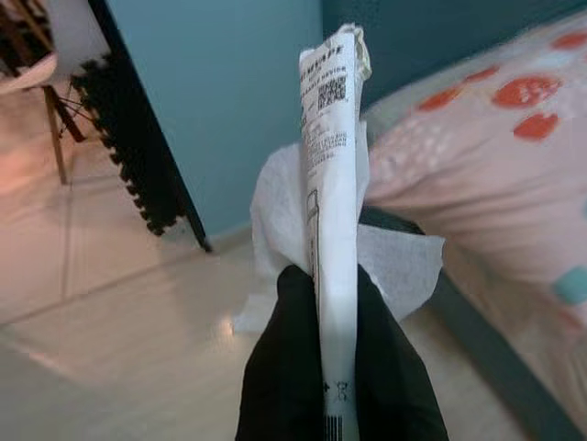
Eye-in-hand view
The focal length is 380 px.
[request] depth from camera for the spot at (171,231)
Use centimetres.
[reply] The distance from the camera to the spot at (171,231) comes out to 123.6 cm.
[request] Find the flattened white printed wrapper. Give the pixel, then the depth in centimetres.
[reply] (332,184), 8.8 cm
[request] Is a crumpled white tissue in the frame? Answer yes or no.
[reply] Yes.
